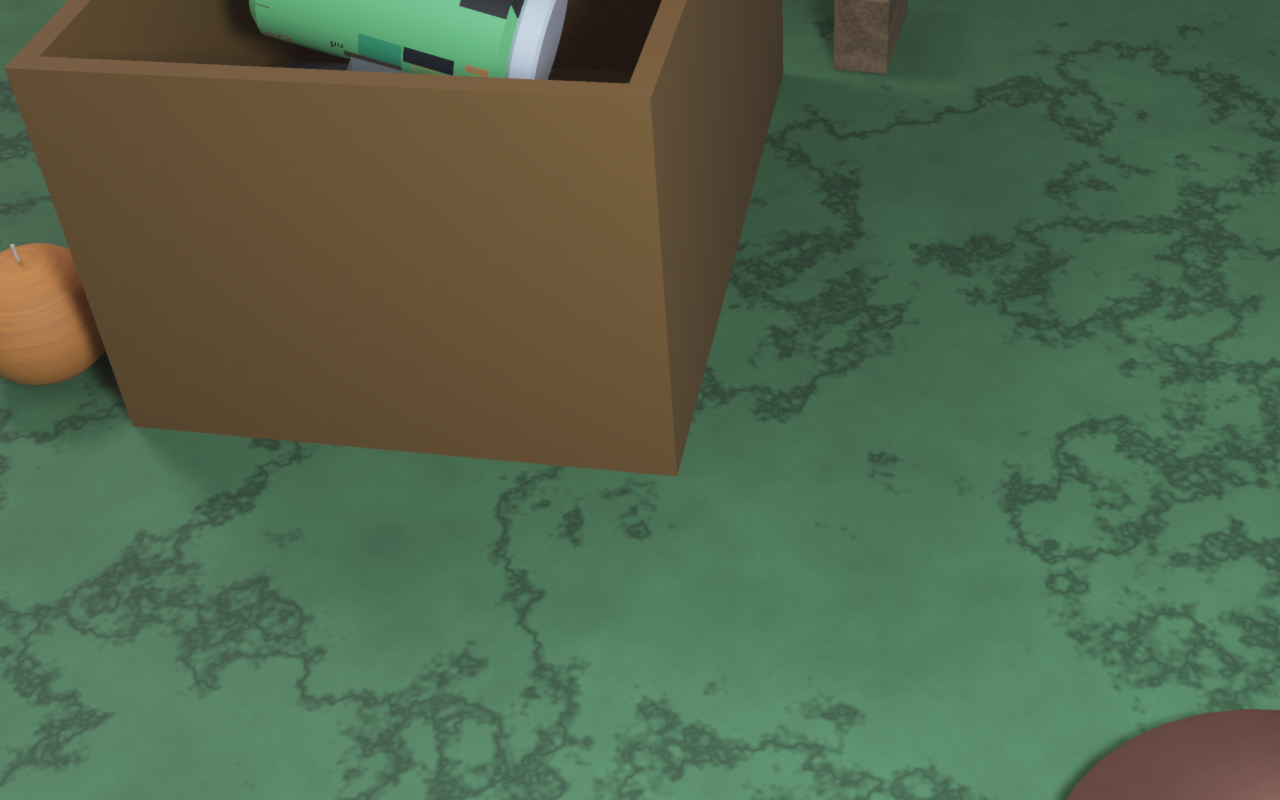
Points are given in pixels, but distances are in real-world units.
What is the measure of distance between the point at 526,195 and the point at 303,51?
0.372 meters

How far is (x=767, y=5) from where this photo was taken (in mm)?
1030

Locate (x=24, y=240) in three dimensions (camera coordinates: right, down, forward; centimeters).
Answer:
(-38.6, -10.0, 104.3)

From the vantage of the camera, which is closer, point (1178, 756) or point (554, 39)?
point (1178, 756)

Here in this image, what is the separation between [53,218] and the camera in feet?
3.477

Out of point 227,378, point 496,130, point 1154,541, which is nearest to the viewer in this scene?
point 496,130

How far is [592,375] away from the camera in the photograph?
0.809 meters

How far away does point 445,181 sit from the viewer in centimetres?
74.9

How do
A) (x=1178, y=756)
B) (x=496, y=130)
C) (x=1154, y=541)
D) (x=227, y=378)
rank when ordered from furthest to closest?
(x=227, y=378)
(x=1154, y=541)
(x=496, y=130)
(x=1178, y=756)

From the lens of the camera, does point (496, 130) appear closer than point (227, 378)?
Yes

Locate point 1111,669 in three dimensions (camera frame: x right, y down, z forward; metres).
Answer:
(0.208, 0.119, 0.733)

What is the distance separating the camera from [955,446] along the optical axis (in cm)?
84.7

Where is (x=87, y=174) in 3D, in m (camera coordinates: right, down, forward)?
(-0.262, -0.107, 0.789)

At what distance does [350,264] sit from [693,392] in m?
0.194

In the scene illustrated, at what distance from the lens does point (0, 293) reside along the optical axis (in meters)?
0.884

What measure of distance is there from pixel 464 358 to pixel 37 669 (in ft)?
0.810

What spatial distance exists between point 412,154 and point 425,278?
0.229ft

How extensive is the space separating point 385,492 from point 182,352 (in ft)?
0.419

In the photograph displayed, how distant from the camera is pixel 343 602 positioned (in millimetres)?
794

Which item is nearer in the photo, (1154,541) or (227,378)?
(1154,541)

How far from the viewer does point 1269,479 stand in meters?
0.814

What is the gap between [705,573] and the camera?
0.792 meters

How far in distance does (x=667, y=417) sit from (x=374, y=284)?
0.156 m
